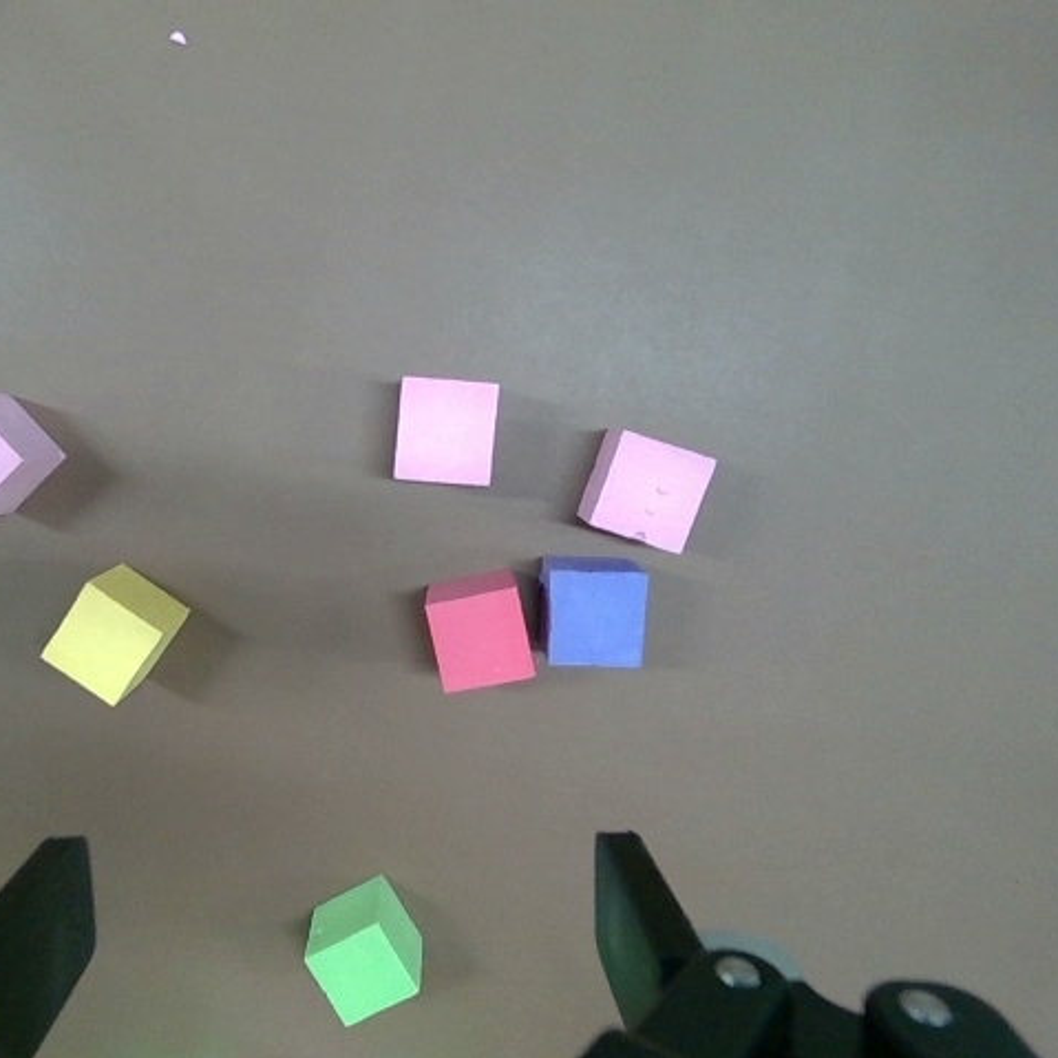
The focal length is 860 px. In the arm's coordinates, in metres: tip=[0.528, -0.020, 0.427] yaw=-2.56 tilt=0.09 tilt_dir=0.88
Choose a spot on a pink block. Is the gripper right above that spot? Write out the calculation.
Pink block: at (646, 491)
Spot straight below the gripper: (438, 530)
Offset right in the image ≈ 0.128 m
Offset up in the image ≈ 0.032 m
Image right, in the arm's axes = (cos(yaw), sin(yaw)) = (cos(-2.56), sin(-2.56)) = (-0.836, -0.549)
Image up, in the arm's axes = (-sin(yaw), cos(yaw)) = (0.549, -0.836)
Move = offset right · image right + offset up · image up = 0.128 · (-0.836, -0.549) + 0.032 · (0.549, -0.836) = (-0.089, -0.097) m
Goal = tip + move = (0.528, -0.020) + (-0.089, -0.097) = (0.439, -0.117) m
Distance to move = √((-0.089)² + (-0.097)²) = 0.132 m
Lined up (within 0.02 m)? 0.132 ≥ 0.02, so no
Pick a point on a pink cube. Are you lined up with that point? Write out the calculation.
Pink cube: at (473, 612)
Spot straight below the gripper: (438, 530)
Offset right in the image ≈ 0.024 m
Offset up in the image ≈ -0.045 m
Image right, in the arm's axes = (cos(yaw), sin(yaw)) = (cos(-2.56), sin(-2.56)) = (-0.836, -0.549)
Image up, in the arm's axes = (-sin(yaw), cos(yaw)) = (0.549, -0.836)
Move = offset right · image right + offset up · image up = 0.024 · (-0.836, -0.549) + (-0.045) · (0.549, -0.836) = (-0.045, 0.024) m
Goal = tip + move = (0.528, -0.020) + (-0.045, 0.024) = (0.483, 0.004) m
Distance to move = √((-0.045)² + 0.024²) = 0.051 m
Lined up (within 0.02 m)? 0.051 ≥ 0.02, so no
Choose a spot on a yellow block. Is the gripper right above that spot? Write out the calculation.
Yellow block: at (120, 623)
Spot straight below the gripper: (438, 530)
Offset right in the image ≈ -0.204 m
Offset up in the image ≈ -0.052 m
Image right, in the arm's axes = (cos(yaw), sin(yaw)) = (cos(-2.56), sin(-2.56)) = (-0.836, -0.549)
Image up, in the arm's axes = (-sin(yaw), cos(yaw)) = (0.549, -0.836)
Move = offset right · image right + offset up · image up = -0.204 · (-0.836, -0.549) + (-0.052) · (0.549, -0.836) = (0.142, 0.155) m
Goal = tip + move = (0.528, -0.020) + (0.142, 0.155) = (0.670, 0.135) m
Distance to move = √(0.142² + 0.155²) = 0.210 m
Lined up (within 0.02 m)? 0.210 ≥ 0.02, so no
